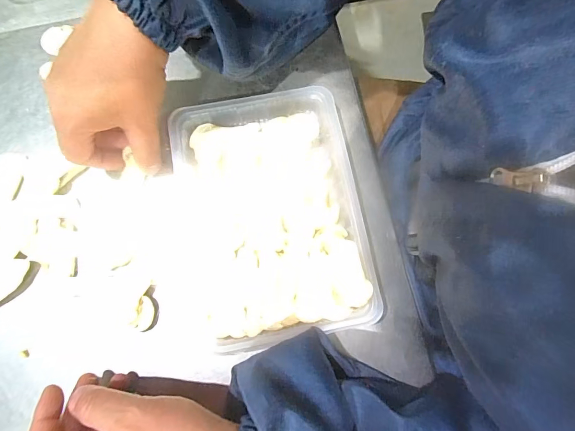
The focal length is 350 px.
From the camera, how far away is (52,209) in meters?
0.306

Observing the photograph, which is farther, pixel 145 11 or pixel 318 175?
pixel 318 175

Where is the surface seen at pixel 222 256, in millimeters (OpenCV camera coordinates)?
(-55, 34, 293)

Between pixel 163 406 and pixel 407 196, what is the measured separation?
25.2 centimetres

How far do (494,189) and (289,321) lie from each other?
0.579 feet

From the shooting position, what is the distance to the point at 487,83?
0.555 feet

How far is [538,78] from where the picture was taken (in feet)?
0.494

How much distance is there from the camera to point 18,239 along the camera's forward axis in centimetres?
29.9

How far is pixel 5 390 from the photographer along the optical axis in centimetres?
28.7

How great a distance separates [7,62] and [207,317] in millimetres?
322

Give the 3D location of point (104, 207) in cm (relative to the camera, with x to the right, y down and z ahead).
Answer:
(-16.4, -0.7, 31.2)

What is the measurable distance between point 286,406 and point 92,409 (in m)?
0.126

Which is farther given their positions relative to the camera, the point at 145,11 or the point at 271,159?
the point at 271,159

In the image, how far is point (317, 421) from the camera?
208mm

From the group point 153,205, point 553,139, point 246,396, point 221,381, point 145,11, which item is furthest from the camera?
point 153,205

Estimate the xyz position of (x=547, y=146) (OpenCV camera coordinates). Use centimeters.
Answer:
(10.7, -2.9, 14.5)

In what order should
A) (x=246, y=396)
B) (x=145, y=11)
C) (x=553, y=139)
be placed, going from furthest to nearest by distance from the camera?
(x=246, y=396)
(x=145, y=11)
(x=553, y=139)

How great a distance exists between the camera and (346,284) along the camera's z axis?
27.6 centimetres

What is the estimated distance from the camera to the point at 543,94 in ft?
0.487

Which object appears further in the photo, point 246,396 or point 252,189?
point 252,189

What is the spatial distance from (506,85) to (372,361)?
8.86 inches

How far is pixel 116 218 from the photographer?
31.1 cm

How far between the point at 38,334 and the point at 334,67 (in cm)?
35.9
